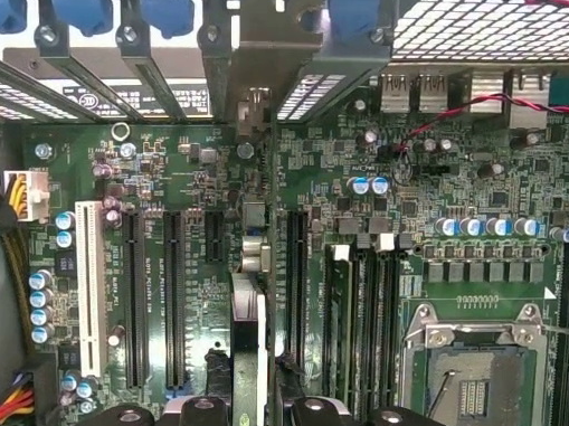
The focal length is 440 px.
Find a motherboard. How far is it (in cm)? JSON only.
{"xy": [404, 266], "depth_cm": 22.5}
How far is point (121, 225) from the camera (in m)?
0.22
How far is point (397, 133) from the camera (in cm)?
21.7
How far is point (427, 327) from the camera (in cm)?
22.4
